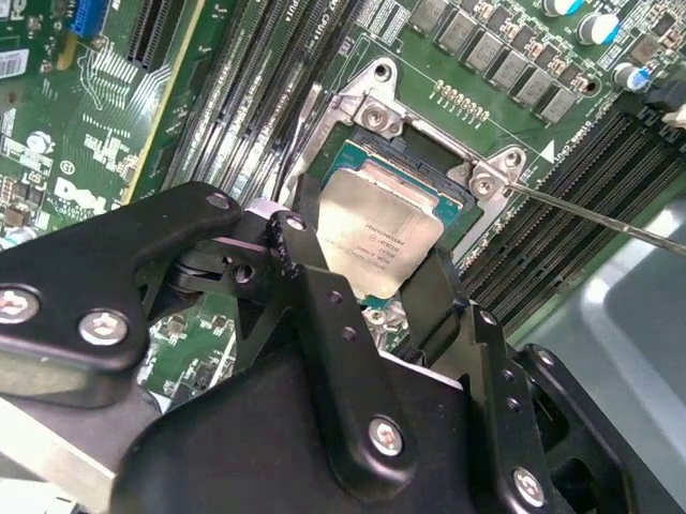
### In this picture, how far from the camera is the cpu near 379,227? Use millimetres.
150

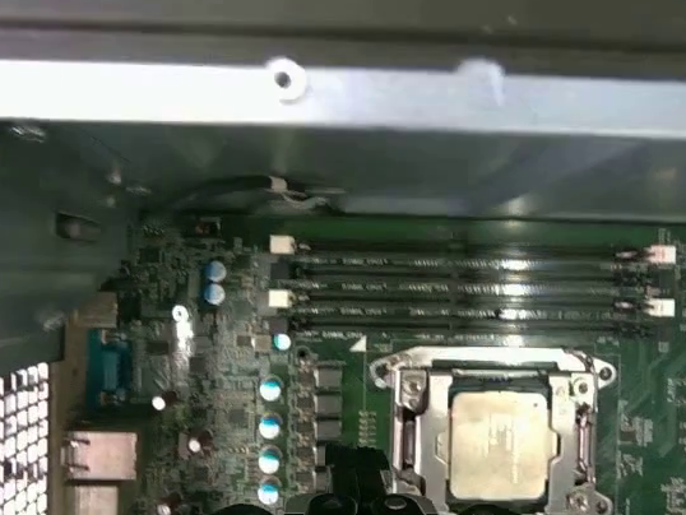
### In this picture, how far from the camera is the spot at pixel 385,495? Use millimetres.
118

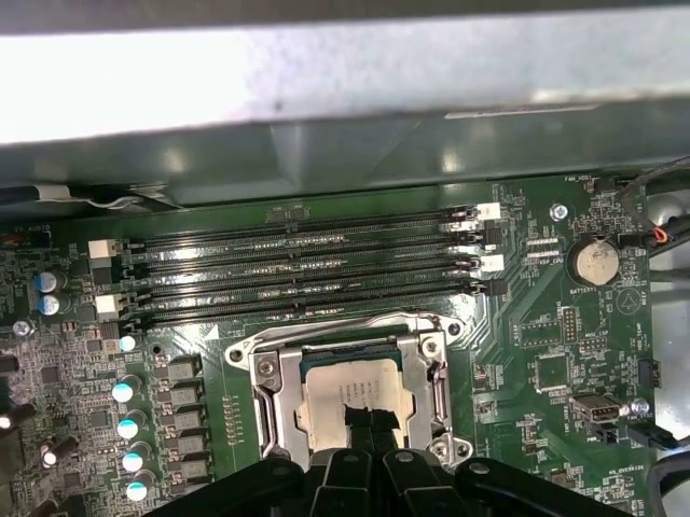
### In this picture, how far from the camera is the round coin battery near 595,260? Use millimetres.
188

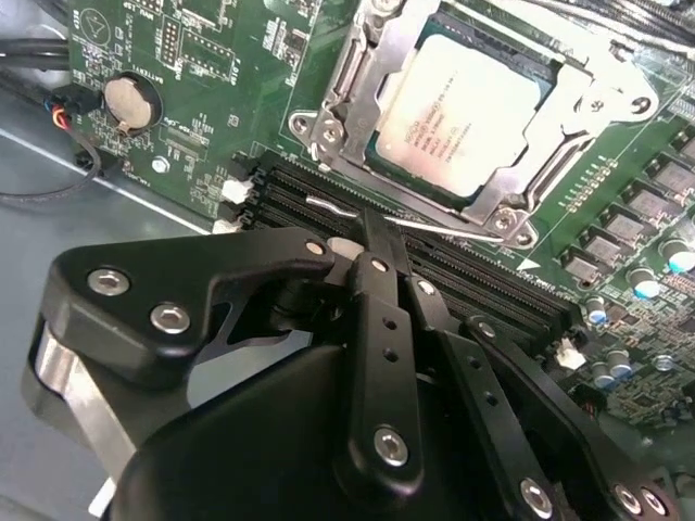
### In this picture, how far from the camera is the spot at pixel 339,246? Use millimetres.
133

